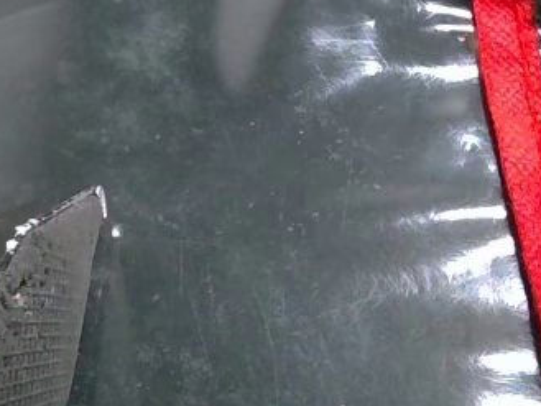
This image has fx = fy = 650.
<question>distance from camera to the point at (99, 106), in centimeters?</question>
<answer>11.7 centimeters</answer>
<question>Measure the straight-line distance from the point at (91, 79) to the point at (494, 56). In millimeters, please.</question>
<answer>73 millimeters</answer>
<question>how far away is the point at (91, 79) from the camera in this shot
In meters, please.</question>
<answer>0.119 meters</answer>
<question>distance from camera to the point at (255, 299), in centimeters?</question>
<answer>10.4 centimeters</answer>
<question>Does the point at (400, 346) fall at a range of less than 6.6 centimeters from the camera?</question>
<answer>Nope</answer>
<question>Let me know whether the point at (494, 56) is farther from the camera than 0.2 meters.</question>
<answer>Nope</answer>
